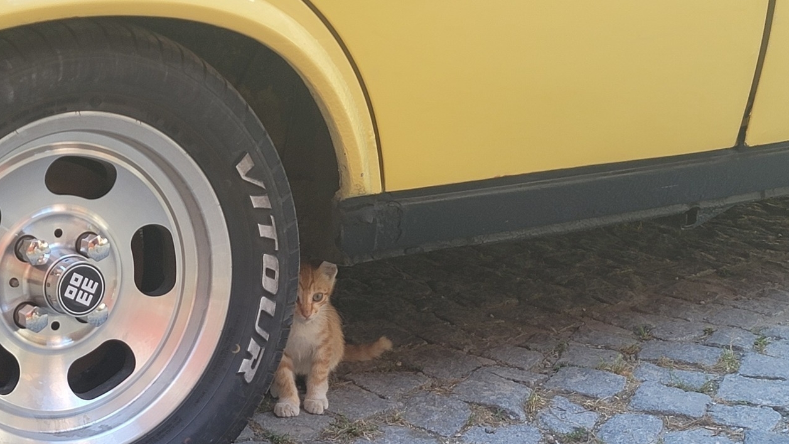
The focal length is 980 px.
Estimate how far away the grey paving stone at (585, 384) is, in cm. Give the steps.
Edges: (552, 375), (622, 389)
Real size ≈ 24.7 cm
Size in pixels = √((622 - 552)² + (389 - 375)²) = 71 px
Depth = focal length · real size / size in pixels = 980 · 24.7 / 71 = 340.9 cm
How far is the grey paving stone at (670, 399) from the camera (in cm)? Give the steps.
Edges: (635, 394), (706, 407)
Real size ≈ 24.2 cm
Size in pixels = √((706 - 635)² + (407 - 394)²) = 72 px
Depth = focal length · real size / size in pixels = 980 · 24.2 / 72 = 329.4 cm
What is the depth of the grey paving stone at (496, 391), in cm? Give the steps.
Edges: (454, 388), (525, 414)
Real size ≈ 25.7 cm
Size in pixels = √((525 - 454)² + (414 - 388)²) = 76 px
Depth = focal length · real size / size in pixels = 980 · 25.7 / 76 = 331.4 cm
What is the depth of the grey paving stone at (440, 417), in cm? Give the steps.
Edges: (406, 402), (465, 423)
Real size ≈ 20.2 cm
Size in pixels = √((465 - 406)² + (423 - 402)²) = 63 px
Depth = focal length · real size / size in pixels = 980 · 20.2 / 63 = 314.2 cm
